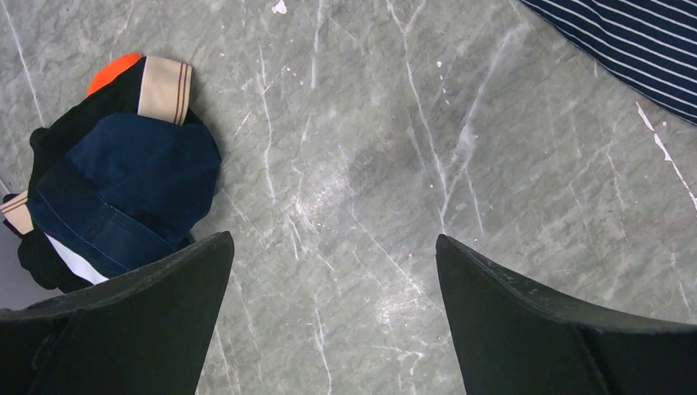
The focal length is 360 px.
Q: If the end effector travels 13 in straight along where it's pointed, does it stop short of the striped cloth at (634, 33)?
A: nope
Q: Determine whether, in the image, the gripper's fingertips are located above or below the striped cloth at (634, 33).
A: In the image, the gripper's fingertips are below the striped cloth at (634, 33).
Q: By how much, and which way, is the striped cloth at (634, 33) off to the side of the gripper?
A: Approximately 204 mm to the right.
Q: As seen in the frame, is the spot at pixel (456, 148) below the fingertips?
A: Nope.
